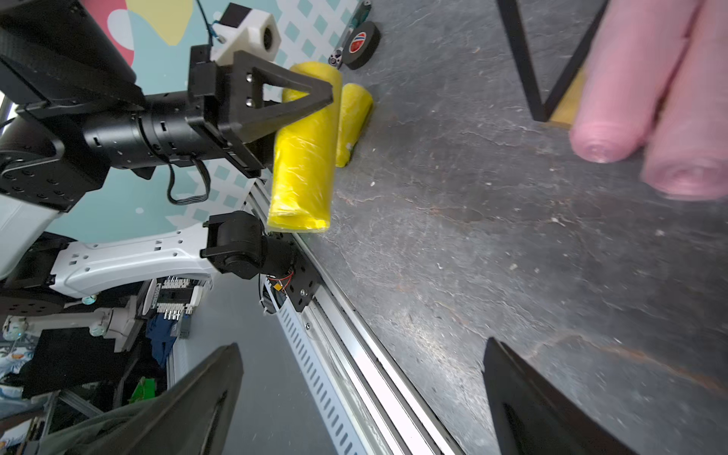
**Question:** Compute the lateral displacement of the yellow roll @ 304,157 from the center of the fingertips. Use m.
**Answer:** Left: 0.044 m.

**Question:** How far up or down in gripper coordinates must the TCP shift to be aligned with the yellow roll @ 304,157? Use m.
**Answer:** Up: 0.039 m.

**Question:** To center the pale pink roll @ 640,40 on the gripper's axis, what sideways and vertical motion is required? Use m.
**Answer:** Right: 0.203 m and up: 0.114 m.

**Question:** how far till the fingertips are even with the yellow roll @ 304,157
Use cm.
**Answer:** About 13.8 cm.

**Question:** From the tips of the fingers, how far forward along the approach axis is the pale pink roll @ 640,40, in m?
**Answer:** About 0.158 m.

